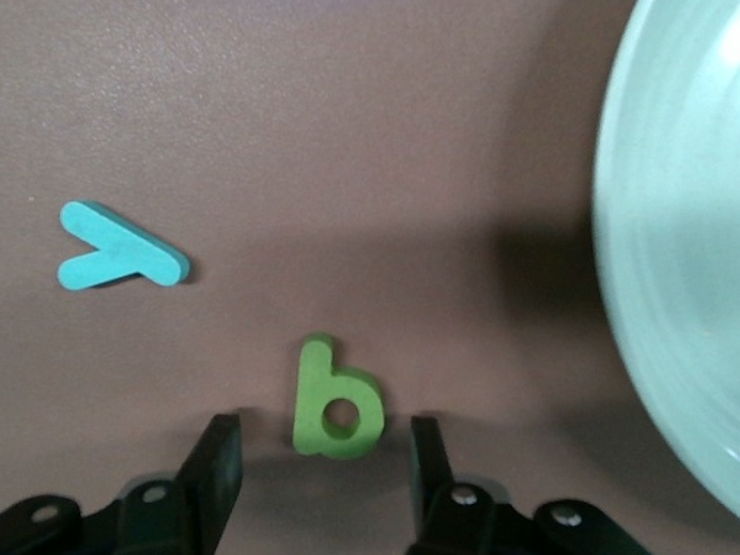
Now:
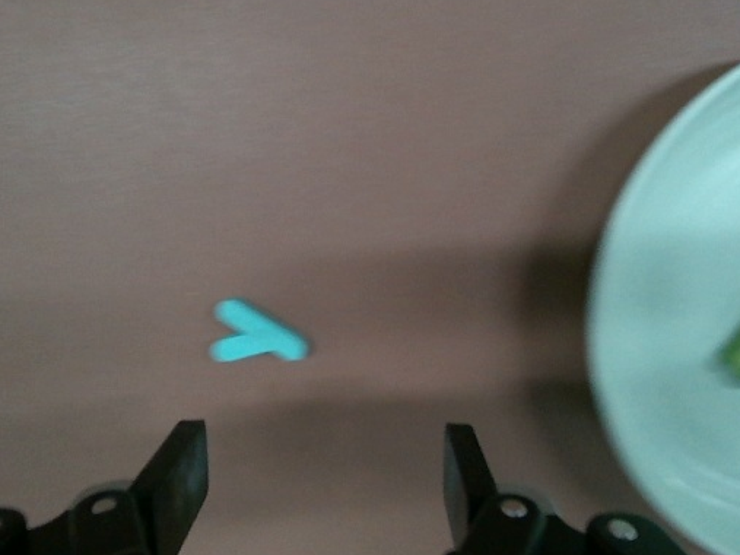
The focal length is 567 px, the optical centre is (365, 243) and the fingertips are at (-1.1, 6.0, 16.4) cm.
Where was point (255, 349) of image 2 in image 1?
[118, 270]
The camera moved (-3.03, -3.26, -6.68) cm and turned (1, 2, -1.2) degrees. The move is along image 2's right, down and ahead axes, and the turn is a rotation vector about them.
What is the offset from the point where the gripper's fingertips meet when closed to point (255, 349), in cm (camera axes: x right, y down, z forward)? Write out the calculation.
Same point in image 1: (118, 270)
Lens distortion: small
Without the rotation = (118, 270) rotated by (-1, -2, 1.2) degrees = (93, 275)
Parallax in x = 93 - 255 = -162 px
Pixels from centre = 93 - 365 = -272 px
Depth = (focal length * move right - pixels from centre * move ahead) / parallax = (567 * (-3.03) - (-272) * (-6.68)) / (-162) = (-1718.01 - 1816.96) / (-162) = -3534.97 / (-162) = 21.8 cm
Right of the camera = (x - centre x) * depth / focal length = (255 - 365) * 21.8 / 567 = -4.2 cm
Down from the camera = (y - centre y) * depth / focal length = (349 - 243) * 21.8 / 567 = 4.1 cm
Offset = (right, down, depth) - fingertips = (-4.2, 4.1, 21.8) - (-1.1, 6.0, 16.4) = (-3.1, -1.9, 5.4) cm
If I closed now, would that point be between the fingertips? no
